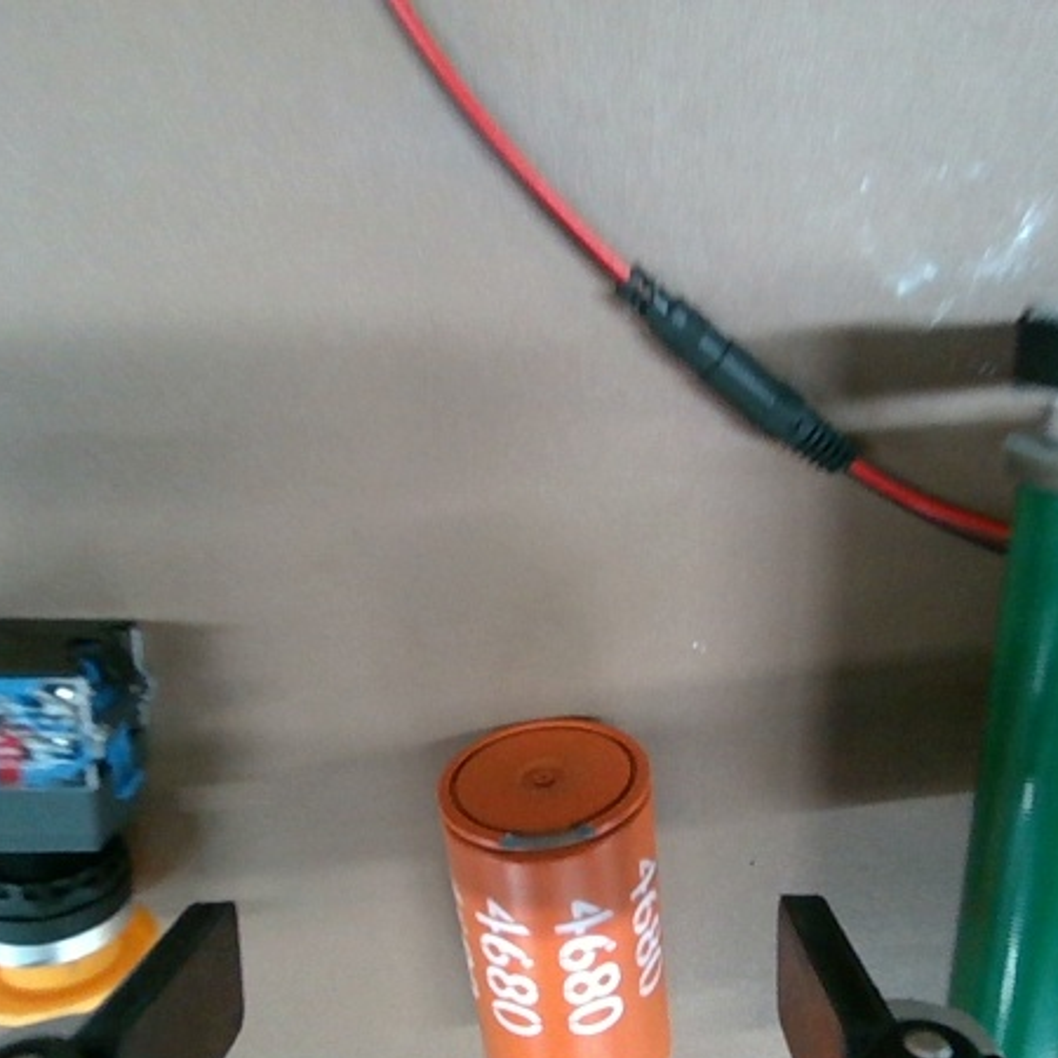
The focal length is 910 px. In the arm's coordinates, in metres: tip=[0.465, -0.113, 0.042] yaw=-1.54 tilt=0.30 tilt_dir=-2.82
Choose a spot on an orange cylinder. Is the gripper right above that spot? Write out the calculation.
Orange cylinder: at (546, 800)
Spot straight below the gripper: (512, 871)
Offset right in the picture: about 0.007 m
Offset up in the picture: about 0.007 m
Picture right, in the arm's axes = (cos(yaw), sin(yaw)) = (cos(-1.54), sin(-1.54)) = (0.031, -1.000)
Picture up, in the arm's axes = (-sin(yaw), cos(yaw)) = (1.000, 0.031)
Move = offset right * picture right + offset up * picture up = 0.007 * (0.031, -1.000) + 0.007 * (1.000, 0.031) = (0.007, -0.007) m
Target = tip + move = (0.465, -0.113) + (0.007, -0.007) = (0.472, -0.120) m
Length of the move = sqrt(0.007^2 + (-0.007)^2) = 0.010 m
Lined up (within 0.02 m)? 0.010 < 0.02, so yes
